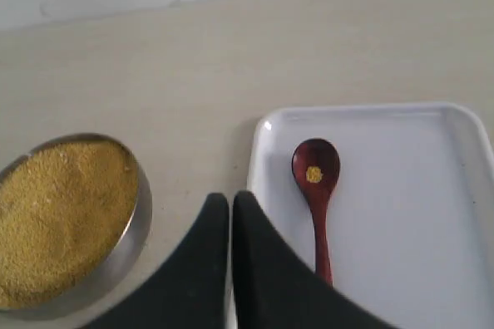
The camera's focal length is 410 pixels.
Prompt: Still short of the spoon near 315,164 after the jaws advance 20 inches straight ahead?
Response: no

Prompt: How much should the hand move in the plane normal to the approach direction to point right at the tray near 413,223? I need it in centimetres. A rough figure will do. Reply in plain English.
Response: To center the tray near 413,223 on the tool axis, the gripper moves 14 centimetres right and 12 centimetres down.

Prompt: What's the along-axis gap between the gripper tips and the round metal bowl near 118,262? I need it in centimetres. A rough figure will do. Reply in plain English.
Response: Depth-wise, along the approach, the round metal bowl near 118,262 lies in front of the fingers by 13 centimetres.

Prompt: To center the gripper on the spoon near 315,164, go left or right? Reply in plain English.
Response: The spoon near 315,164 lies to the gripper's right.

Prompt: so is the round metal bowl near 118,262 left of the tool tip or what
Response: yes

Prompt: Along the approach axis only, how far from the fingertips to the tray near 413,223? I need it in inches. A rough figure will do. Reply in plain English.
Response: In the gripper's forward direction, the gap from the tips to the tray near 413,223 measures 7 inches.

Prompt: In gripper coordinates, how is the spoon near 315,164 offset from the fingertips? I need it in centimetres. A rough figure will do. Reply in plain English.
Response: The hand-frame displacement from the fingertips to the spoon near 315,164 is 8 centimetres right, 10 centimetres down and 22 centimetres forward.

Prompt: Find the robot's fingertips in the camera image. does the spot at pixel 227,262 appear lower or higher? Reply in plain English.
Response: In the camera image, the spot at pixel 227,262 appears lower than the robot's fingertips.

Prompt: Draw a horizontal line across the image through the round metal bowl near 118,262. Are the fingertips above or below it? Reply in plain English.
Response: In the image, the fingertips are above the round metal bowl near 118,262.

